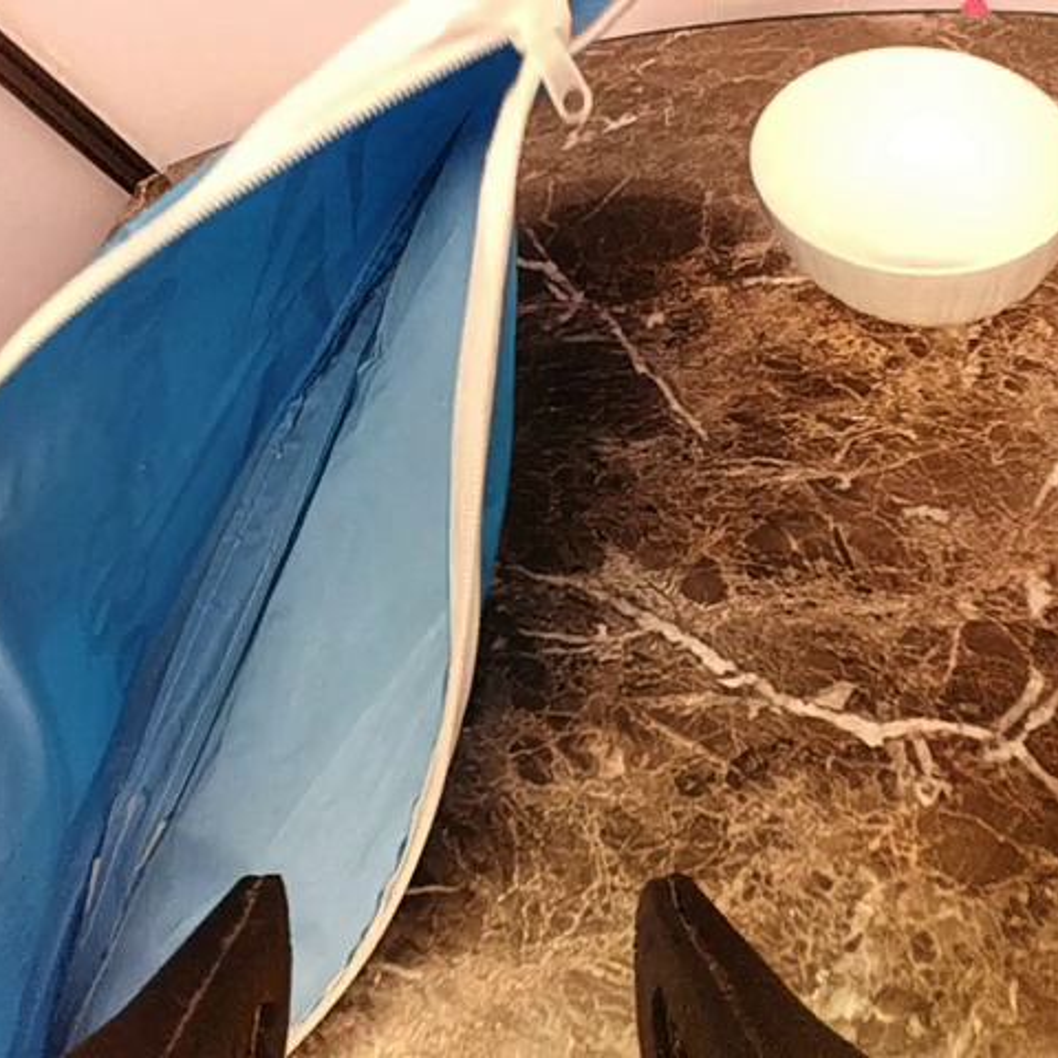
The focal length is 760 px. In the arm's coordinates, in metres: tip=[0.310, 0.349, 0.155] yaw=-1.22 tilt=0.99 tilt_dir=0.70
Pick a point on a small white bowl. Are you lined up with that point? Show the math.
Small white bowl: pixel (918, 175)
Spot straight below the gripper: (681, 883)
Gap right in the picture ≈ 0.135 m
Gap up in the picture ≈ 0.227 m
Picture right, in the arm's axes = (cos(yaw), sin(yaw)) = (cos(-1.22), sin(-1.22)) = (0.344, -0.939)
Picture up, in the arm's axes = (-sin(yaw), cos(yaw)) = (0.939, 0.344)
Move = gap right * picture right + gap up * picture up = 0.135 * (0.344, -0.939) + 0.227 * (0.939, 0.344) = (0.260, -0.049) m
Goal = tip + move = (0.310, 0.349) + (0.260, -0.049) = (0.570, 0.300) m
Length of the move = sqrt(0.260^2 + (-0.049)^2) = 0.265 m
Lined up (within 0.02 m)? 0.265 >= 0.02, so no
